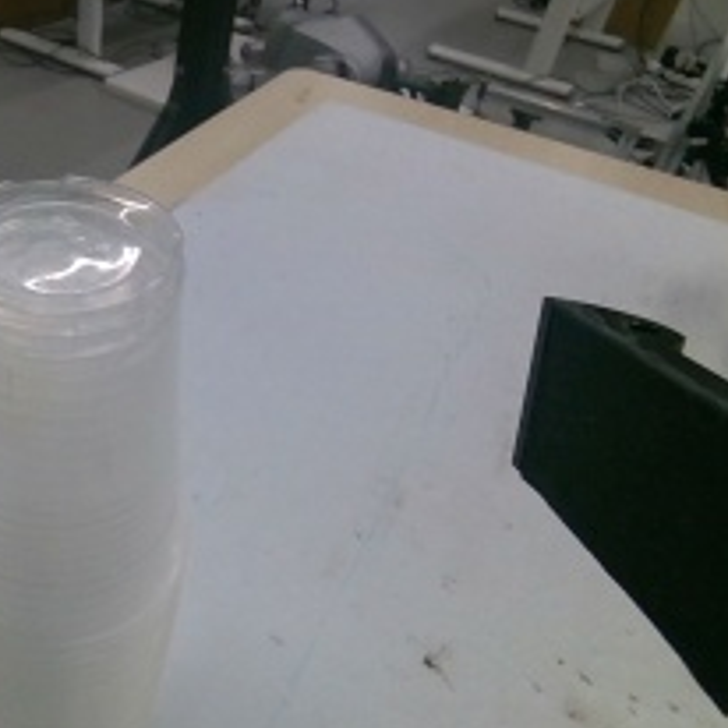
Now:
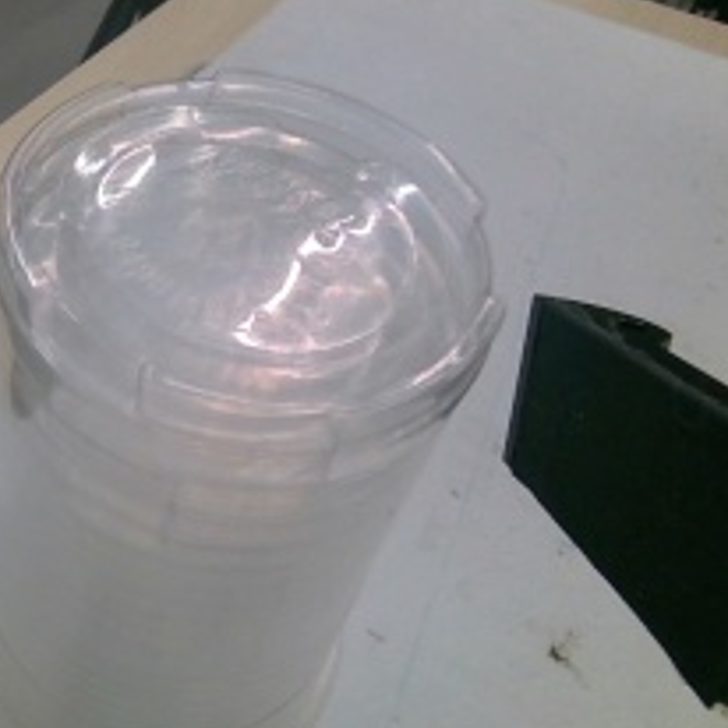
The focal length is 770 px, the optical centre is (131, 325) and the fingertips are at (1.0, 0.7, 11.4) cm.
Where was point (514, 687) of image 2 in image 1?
[389, 685]
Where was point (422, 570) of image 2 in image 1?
[322, 592]
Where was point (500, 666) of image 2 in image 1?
[379, 668]
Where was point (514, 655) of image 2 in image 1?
[392, 661]
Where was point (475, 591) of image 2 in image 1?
[366, 611]
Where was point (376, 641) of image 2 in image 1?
[276, 644]
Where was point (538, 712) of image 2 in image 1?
[408, 705]
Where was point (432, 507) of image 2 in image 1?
[338, 545]
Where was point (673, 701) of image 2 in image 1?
[530, 703]
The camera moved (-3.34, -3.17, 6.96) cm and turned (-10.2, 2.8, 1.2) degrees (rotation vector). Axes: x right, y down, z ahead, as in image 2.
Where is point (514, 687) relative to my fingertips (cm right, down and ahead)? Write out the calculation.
Same point in image 1: (389, 685)
Lens distortion: small
Corrected for the turn = (389, 685) rotated by (10.2, -2.8, -1.2) degrees = (339, 521)
Parallax in x = 339 - 514 = -175 px
Pixels from centre = 339 - 131 = 208 px
Depth = (focal length · move right - pixels from centre · move ahead) / parallax = (770 · (-3.34) - 208 · 6.96) / (-175) = (-2571.8 - 1447.68) / (-175) = -4019.48 / (-175) = 23.0 cm
Right of the camera ≈ 11.6 cm
Down from the camera ≈ 10.9 cm
Offset = (right, down, depth) - fingertips = (11.6, 10.9, 23.0) - (1.0, 0.7, 11.4) = (10.6, 10.2, 11.6) cm
Would closing now pinch that exact spot? no
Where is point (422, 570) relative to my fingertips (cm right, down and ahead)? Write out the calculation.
Same point in image 1: (322, 592)
Lens distortion: small
Corrected for the turn = (322, 592) rotated by (10.2, -2.8, -1.2) degrees = (279, 441)
Parallax in x = 279 - 422 = -143 px
Pixels from centre = 279 - 131 = 148 px
Depth = (focal length · move right - pixels from centre · move ahead) / parallax = (770 · (-3.34) - 148 · 6.96) / (-143) = (-2571.8 - 1030.08) / (-143) = -3601.88 / (-143) = 25.2 cm
Right of the camera = (x - centre x) · depth / focal length = (422 - 131) · 25.2 / 770 = 9.5 cm
Down from the camera = (y - centre y) · depth / focal length = (570 - 325) · 25.2 / 770 = 8.0 cm
Offset = (right, down, depth) - fingertips = (9.5, 8.0, 25.2) - (1.0, 0.7, 11.4) = (8.5, 7.3, 13.8) cm
Would closing now pinch that exact spot? no
